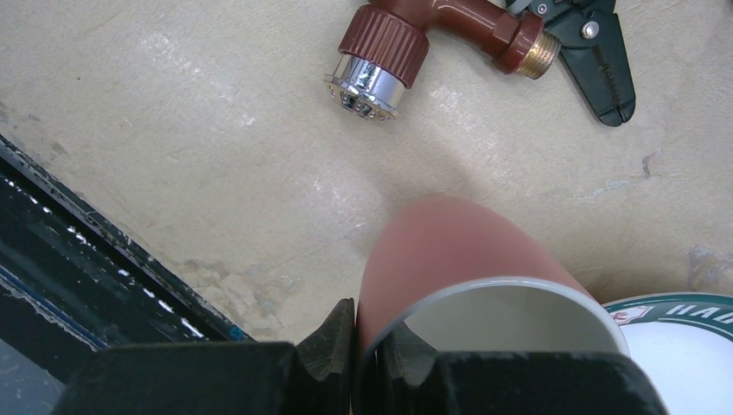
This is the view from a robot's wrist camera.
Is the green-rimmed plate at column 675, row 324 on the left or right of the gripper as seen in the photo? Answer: Right, judging by the image.
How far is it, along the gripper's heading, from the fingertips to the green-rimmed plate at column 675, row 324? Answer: The green-rimmed plate at column 675, row 324 is 1.9 centimetres ahead.
